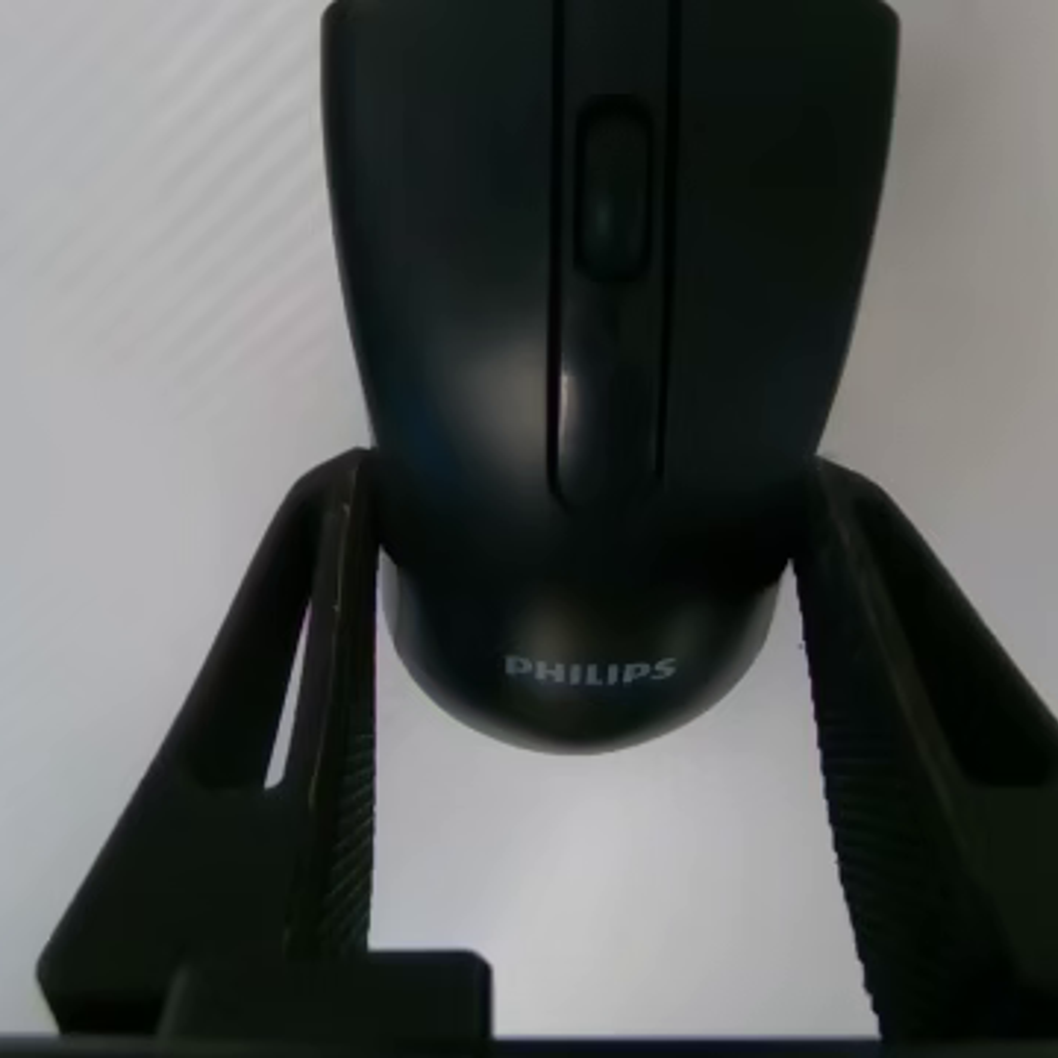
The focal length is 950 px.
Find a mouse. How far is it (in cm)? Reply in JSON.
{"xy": [609, 157], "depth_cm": 8.8}
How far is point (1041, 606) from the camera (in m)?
0.20
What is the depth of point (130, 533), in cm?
19.0
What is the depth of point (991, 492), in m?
0.18
